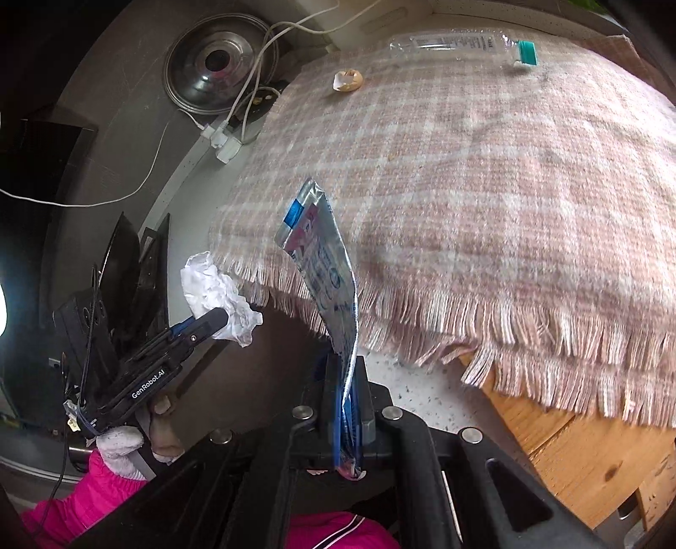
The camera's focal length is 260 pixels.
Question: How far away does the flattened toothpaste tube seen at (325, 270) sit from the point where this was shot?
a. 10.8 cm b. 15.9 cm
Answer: a

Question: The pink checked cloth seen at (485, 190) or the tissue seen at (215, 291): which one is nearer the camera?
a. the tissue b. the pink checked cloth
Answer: b

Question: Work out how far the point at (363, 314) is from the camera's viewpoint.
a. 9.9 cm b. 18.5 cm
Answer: b

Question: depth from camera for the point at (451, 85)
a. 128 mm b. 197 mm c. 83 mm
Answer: b

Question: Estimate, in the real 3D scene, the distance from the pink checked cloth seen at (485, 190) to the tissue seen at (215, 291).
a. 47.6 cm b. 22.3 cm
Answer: b

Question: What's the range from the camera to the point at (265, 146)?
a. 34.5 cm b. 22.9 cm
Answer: a

